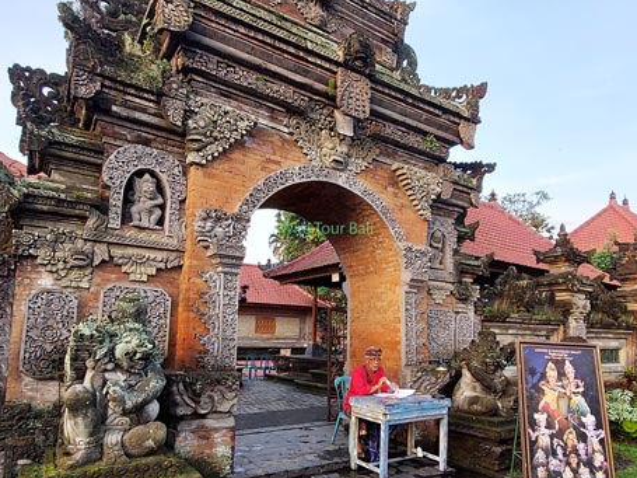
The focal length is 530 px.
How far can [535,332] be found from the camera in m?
8.91

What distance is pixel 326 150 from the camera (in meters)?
6.68

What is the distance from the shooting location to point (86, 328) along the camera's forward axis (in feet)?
13.9

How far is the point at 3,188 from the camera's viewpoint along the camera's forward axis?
4618 millimetres

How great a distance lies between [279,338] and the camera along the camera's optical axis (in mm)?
23368

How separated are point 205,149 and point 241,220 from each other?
0.86 metres

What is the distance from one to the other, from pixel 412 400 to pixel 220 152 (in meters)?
3.40

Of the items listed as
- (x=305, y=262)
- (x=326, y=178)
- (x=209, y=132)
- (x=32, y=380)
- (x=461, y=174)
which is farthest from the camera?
(x=305, y=262)

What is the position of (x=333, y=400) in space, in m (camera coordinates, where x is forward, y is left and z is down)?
(11.05, -0.33, 3.33)

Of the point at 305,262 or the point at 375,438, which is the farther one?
the point at 305,262

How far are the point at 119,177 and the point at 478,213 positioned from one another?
11508 millimetres

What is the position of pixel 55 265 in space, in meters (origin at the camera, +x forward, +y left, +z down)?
(4.85, 2.37, 0.23)

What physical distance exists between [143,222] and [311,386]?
8492mm

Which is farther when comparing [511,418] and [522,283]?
[522,283]

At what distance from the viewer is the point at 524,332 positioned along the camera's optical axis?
344 inches

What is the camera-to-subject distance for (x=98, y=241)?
5.09m

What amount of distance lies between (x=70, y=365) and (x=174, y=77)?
9.77 ft

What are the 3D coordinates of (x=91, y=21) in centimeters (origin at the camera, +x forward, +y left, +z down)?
(582, 249, -240)

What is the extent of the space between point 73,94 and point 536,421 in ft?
17.6

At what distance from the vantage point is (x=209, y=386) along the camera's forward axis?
202 inches

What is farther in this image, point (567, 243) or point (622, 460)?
point (567, 243)

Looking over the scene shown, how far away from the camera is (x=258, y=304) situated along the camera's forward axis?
2300 centimetres

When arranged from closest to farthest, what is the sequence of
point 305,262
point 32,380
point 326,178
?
point 32,380
point 326,178
point 305,262
